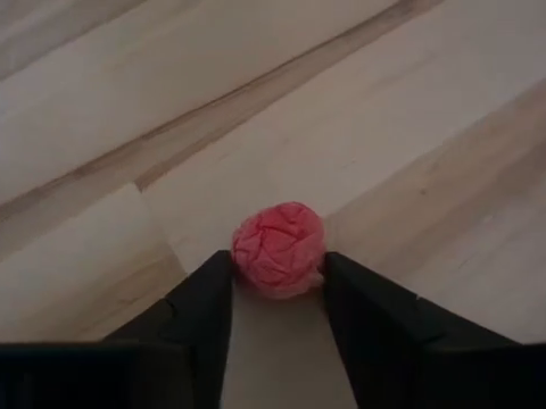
How far back from the lens is the small red raspberry at 276,249? A rough figure will do.
From the look of it, the small red raspberry at 276,249 is 4in from the camera.
How far from the camera would you say the spot at 241,110 is? A rough figure will do.
From the lens, the spot at 241,110 is about 5in away.
Please tell me the depth of the spot at 490,203 as seen from the camera. A rough figure will do.
The spot at 490,203 sits 5in from the camera.
how far between the spot at 490,203 and the small red raspberry at 276,249
A rough figure will do.
The vector from the spot at 490,203 to the small red raspberry at 276,249 has a length of 3in.
Please report the distance between the lens and the spot at 440,118. A rough figure will do.
The spot at 440,118 lies at roughly 5in from the camera.
please estimate depth for the spot at 231,251
A rough figure will do.
Along the camera's viewing axis, the spot at 231,251 is 4in out.
What depth does the camera see the spot at 35,57 at? A rough figure will do.
In camera coordinates, the spot at 35,57 has a depth of 5in.
